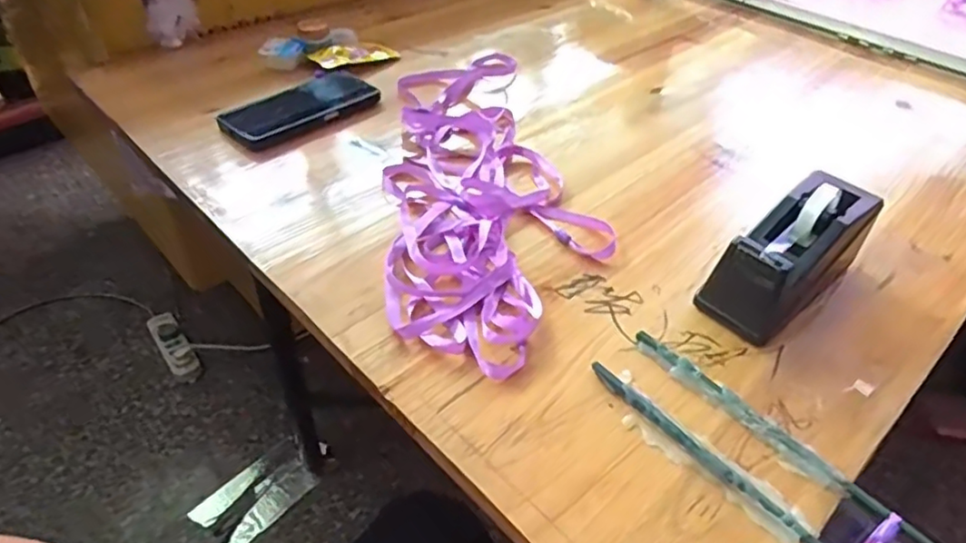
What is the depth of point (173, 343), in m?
1.306
